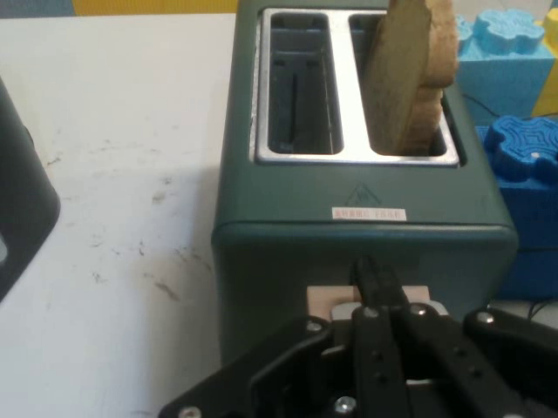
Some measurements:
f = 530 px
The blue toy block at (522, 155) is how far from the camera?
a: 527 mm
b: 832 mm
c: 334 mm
b

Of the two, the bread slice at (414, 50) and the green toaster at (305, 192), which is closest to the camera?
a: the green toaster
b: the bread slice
a

